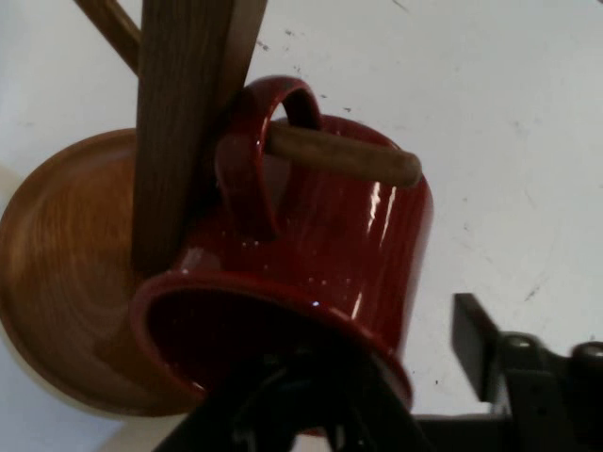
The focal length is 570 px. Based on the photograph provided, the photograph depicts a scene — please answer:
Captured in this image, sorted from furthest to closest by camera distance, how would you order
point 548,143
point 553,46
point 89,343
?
point 553,46
point 548,143
point 89,343

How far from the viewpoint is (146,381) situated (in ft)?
0.852

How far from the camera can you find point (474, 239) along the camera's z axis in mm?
356

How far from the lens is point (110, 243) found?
285 mm

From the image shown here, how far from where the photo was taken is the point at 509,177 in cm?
38.8

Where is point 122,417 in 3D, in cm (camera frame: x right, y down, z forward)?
(-8.0, 8.6, 25.7)

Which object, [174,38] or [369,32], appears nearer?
[174,38]

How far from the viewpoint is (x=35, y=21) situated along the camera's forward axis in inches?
13.65

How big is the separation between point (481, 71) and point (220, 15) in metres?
0.342

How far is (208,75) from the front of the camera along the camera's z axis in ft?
0.495

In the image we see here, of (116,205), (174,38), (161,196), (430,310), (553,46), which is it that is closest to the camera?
(174,38)

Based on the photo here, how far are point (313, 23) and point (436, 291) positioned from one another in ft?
0.694

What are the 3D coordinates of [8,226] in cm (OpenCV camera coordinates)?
(-13.7, 0.1, 26.8)

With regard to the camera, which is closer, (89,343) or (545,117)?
(89,343)

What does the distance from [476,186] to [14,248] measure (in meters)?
0.273

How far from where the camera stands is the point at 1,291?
0.255 meters

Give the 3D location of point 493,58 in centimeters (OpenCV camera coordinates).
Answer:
(14.7, -12.9, 44.3)

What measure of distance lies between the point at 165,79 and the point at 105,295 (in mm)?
145

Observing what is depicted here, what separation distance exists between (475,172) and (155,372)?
24.1 cm

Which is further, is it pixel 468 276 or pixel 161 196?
pixel 468 276

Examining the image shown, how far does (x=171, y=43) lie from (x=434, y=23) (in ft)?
1.129

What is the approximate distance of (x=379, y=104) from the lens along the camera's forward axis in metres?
0.389

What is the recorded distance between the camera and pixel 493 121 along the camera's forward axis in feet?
1.344
